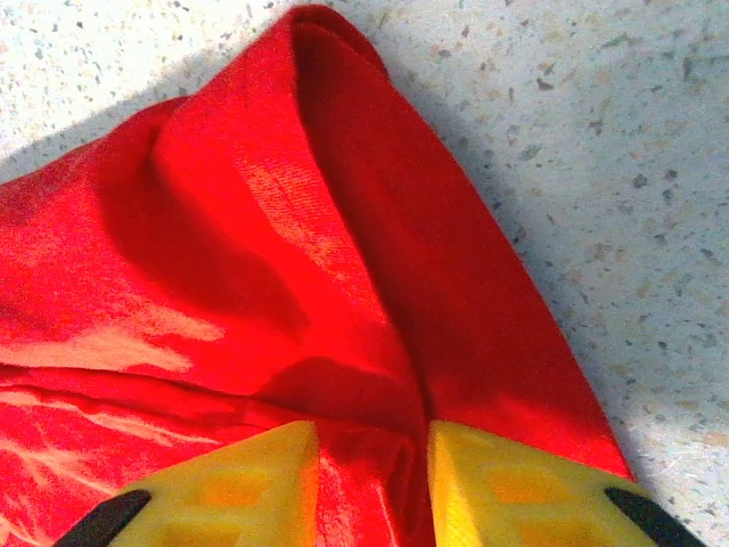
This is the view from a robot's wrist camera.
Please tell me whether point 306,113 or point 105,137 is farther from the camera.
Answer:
point 105,137
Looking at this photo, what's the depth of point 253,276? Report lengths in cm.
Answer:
11.0
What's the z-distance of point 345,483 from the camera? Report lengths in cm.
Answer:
9.5
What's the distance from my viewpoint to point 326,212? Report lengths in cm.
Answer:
9.0
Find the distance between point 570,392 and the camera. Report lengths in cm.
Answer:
9.4
